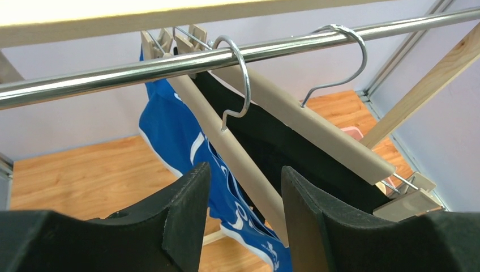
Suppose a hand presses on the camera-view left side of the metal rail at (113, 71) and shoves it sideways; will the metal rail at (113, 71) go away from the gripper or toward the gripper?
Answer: toward the gripper
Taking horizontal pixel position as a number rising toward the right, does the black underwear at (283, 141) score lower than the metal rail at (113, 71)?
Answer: no
